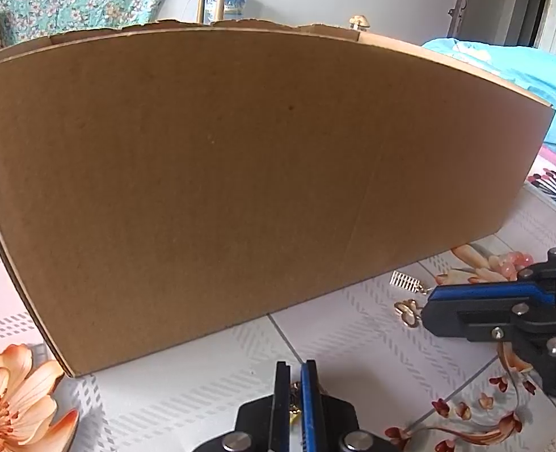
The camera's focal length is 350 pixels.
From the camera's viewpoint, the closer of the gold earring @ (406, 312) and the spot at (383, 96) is the spot at (383, 96).
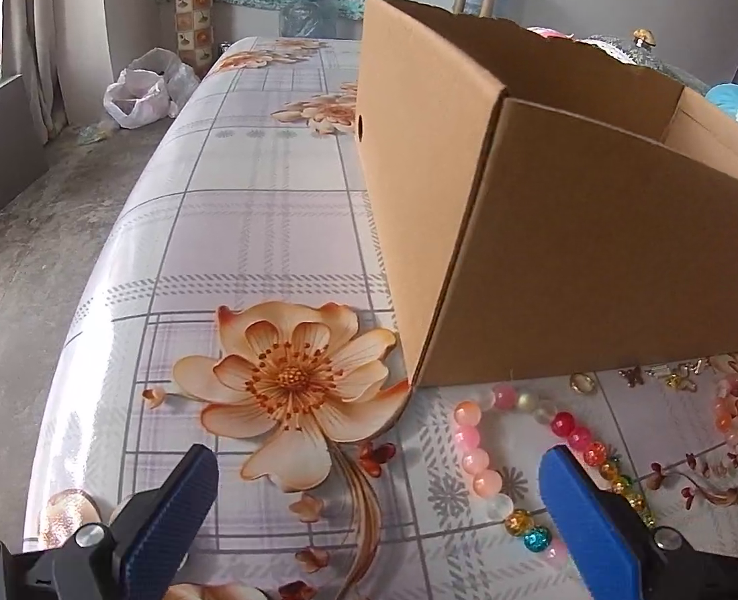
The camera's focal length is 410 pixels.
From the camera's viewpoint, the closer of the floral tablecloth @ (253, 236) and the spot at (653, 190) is the spot at (653, 190).
